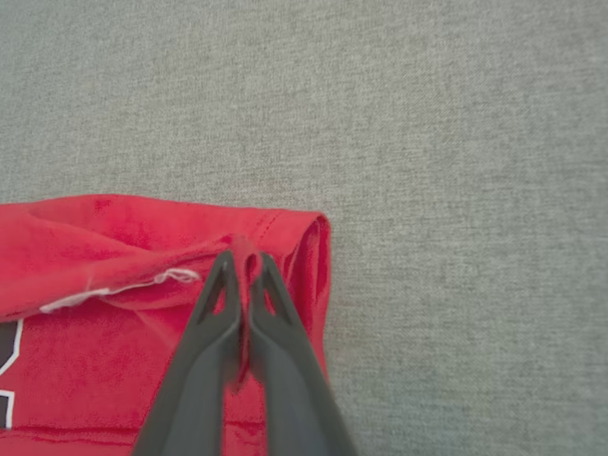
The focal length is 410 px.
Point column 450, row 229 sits 0.149 m from the camera.
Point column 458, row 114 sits 0.158 m from the camera.
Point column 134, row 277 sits 0.144 m from the camera.
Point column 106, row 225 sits 0.165 m from the camera.
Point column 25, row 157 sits 0.195 m from the camera.
